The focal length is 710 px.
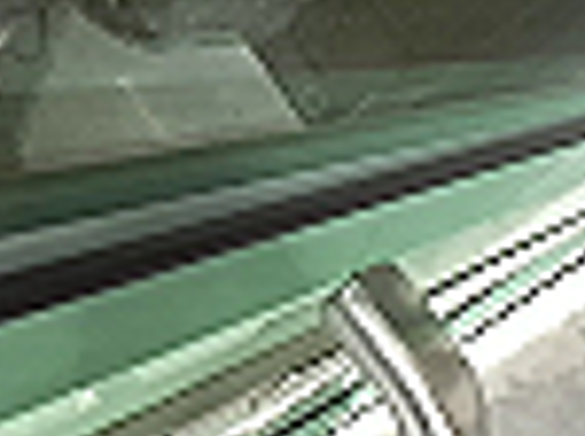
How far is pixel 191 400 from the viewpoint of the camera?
9.44 inches

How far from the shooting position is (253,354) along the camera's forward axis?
0.840 feet

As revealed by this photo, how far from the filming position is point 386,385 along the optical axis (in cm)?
17.2

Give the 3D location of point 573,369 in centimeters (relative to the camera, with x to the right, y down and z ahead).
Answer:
(48.2, 26.1, 121.0)

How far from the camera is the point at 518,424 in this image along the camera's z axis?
1301 millimetres

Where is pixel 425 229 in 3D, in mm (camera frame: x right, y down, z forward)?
(57, 5, 302)

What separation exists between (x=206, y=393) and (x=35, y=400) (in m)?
0.094

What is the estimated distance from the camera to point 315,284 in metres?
0.233

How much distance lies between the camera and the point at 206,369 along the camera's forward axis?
234 mm

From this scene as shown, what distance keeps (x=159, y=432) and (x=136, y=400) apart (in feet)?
0.081

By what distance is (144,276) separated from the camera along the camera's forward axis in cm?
19.2

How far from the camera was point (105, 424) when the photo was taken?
215mm

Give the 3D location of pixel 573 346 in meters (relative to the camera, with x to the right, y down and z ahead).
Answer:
(0.479, 0.220, 1.203)

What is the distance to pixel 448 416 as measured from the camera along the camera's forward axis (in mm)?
155
